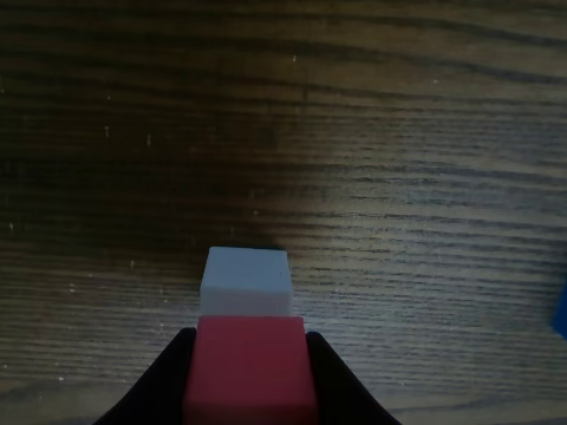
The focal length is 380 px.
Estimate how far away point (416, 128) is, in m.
0.116
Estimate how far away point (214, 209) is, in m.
0.125
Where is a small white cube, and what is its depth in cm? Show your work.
Location: (247, 289)
Edges: (202, 280), (291, 282)
Span in the image = √((291 − 202)² + (282 − 280)²) = 89 px
Actual span ≈ 2.6 cm
Depth = focal length × actual span / span in the image = 380 × 2.6 / 89 = 11.1 cm
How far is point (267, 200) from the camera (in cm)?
12.4
